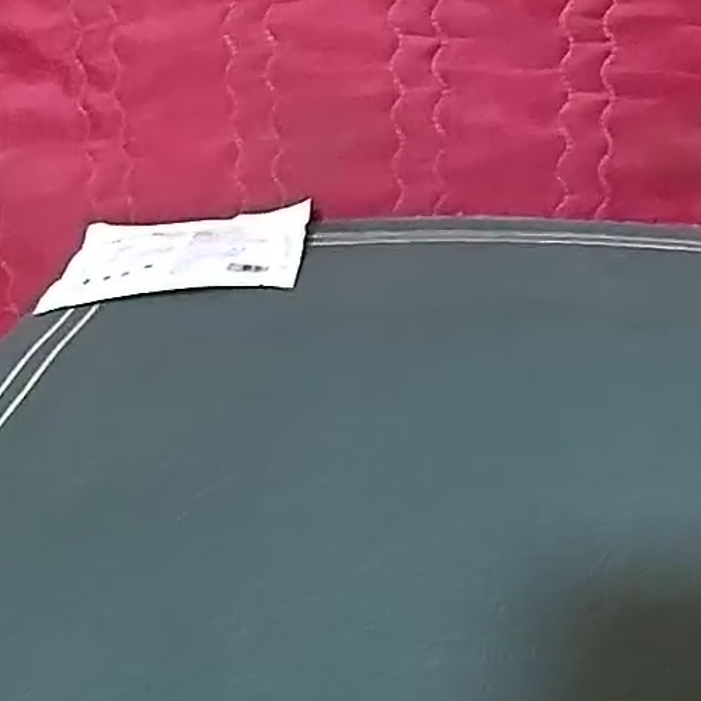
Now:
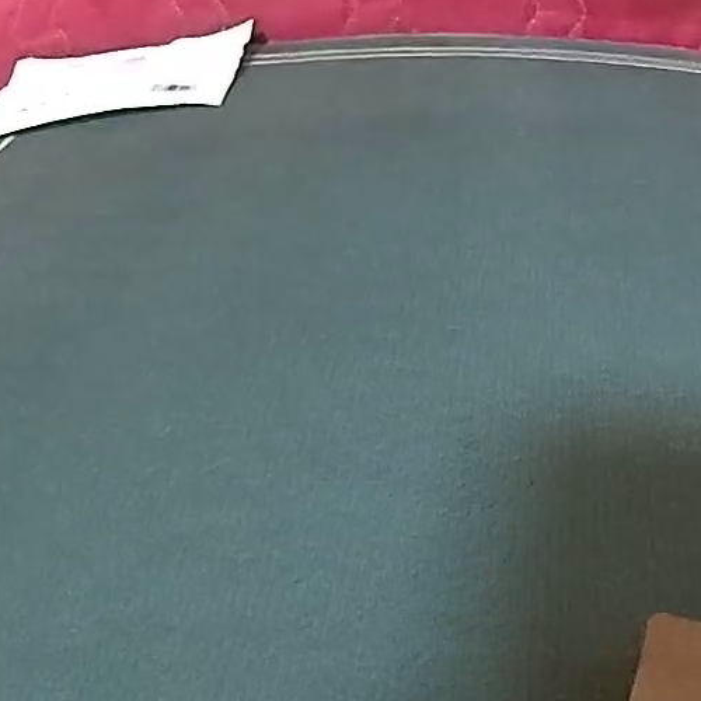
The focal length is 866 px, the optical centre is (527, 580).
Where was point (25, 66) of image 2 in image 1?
[97, 231]
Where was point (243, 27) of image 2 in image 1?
[302, 205]
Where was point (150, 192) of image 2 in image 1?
[245, 374]
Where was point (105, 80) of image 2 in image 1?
[181, 255]
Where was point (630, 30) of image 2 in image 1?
[648, 209]
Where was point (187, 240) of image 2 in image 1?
[289, 424]
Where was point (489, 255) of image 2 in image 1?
[554, 445]
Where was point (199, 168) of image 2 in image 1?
[285, 352]
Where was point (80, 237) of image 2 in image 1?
[187, 414]
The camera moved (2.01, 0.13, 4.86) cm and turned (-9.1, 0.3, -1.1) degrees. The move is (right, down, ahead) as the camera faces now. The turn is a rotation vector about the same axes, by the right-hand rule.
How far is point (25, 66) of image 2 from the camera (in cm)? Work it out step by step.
Match in image 1: (97, 231)
Lens distortion: too large to triangulate
Depth by eye ~ 36.0 cm
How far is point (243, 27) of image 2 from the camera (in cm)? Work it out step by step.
Match in image 1: (302, 205)
Lens distortion: too large to triangulate
Depth by eye ~ 37.3 cm
